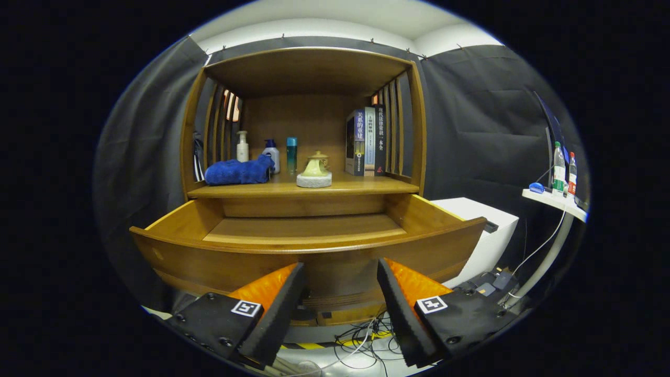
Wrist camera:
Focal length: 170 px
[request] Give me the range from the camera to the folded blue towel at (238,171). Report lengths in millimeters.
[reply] 357
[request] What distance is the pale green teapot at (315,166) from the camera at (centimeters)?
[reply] 36.5
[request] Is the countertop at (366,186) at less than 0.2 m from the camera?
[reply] no
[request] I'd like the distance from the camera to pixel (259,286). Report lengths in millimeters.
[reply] 91
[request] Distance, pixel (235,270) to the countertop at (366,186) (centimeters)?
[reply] 30.9
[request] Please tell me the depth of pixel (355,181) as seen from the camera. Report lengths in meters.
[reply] 0.435
